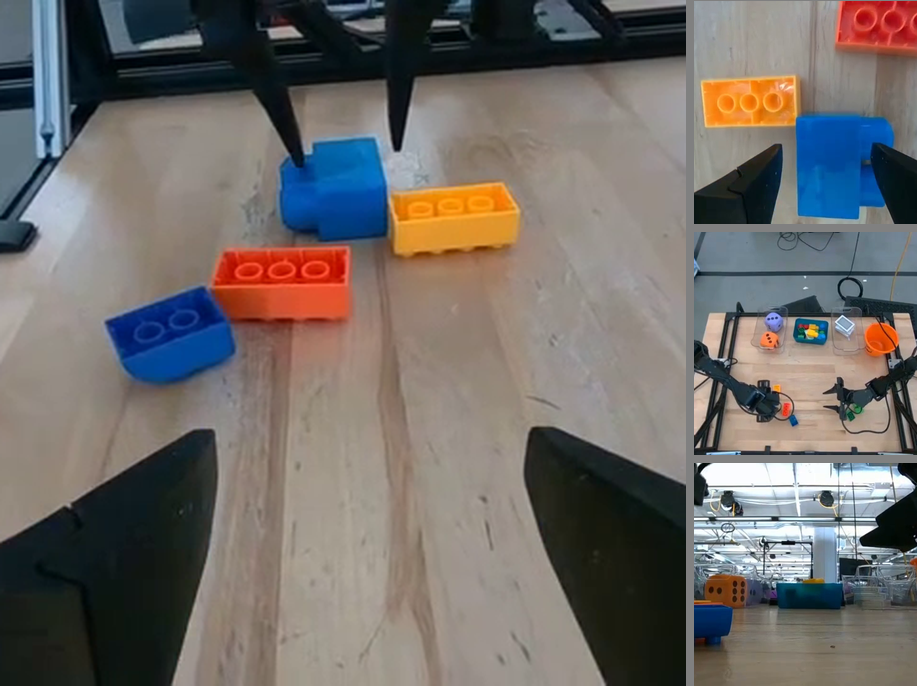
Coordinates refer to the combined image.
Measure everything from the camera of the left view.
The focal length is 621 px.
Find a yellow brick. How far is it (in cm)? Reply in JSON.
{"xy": [454, 216], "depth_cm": 32.1}
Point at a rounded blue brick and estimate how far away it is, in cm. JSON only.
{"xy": [166, 334], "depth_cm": 26.9}
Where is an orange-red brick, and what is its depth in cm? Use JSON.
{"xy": [282, 282], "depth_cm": 28.8}
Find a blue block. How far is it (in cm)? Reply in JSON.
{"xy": [336, 187], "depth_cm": 33.1}
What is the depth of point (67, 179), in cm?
43.8
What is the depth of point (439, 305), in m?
0.299
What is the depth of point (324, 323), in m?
0.296
